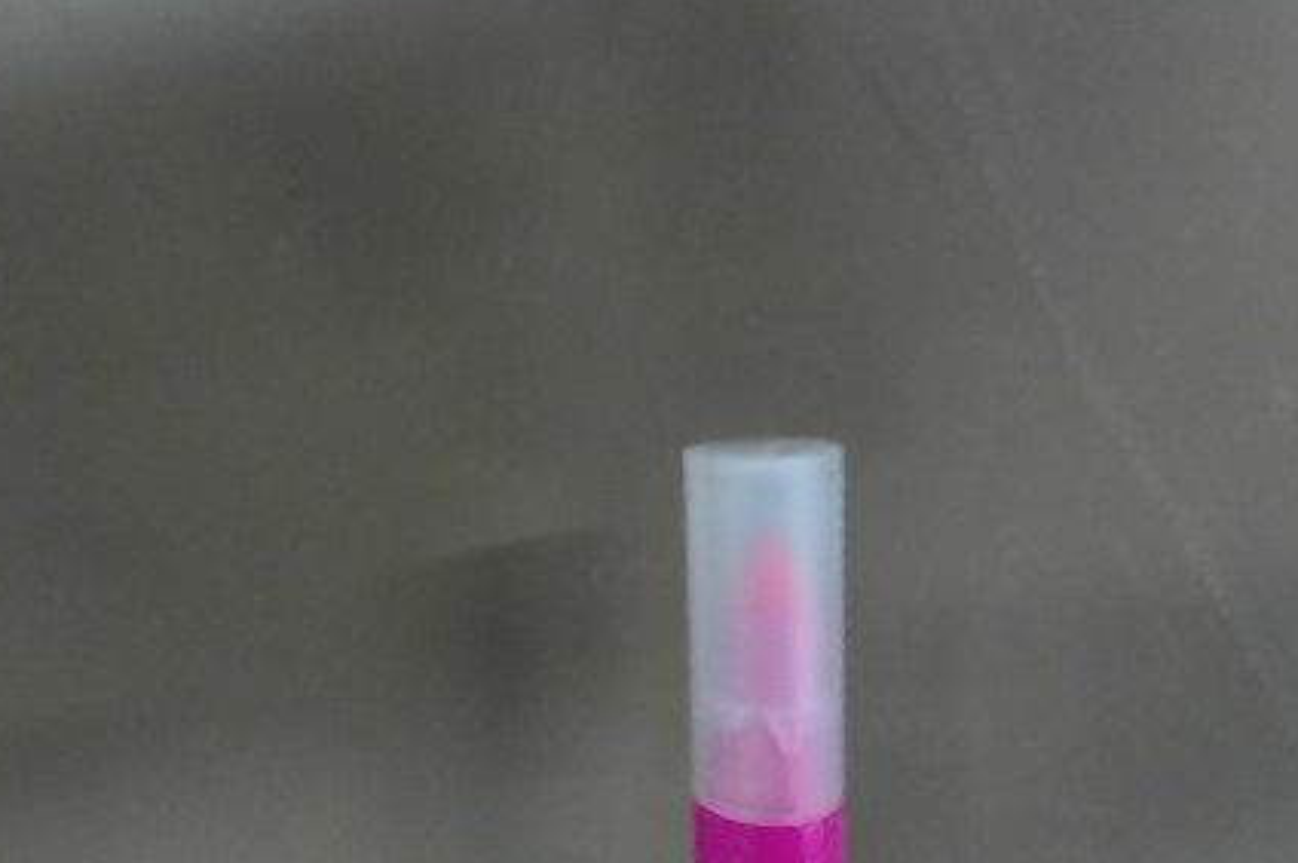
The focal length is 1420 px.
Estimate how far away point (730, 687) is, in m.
0.139
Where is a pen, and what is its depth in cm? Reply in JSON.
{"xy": [763, 500], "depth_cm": 13.7}
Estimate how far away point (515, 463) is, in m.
0.167
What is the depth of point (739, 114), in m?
0.158
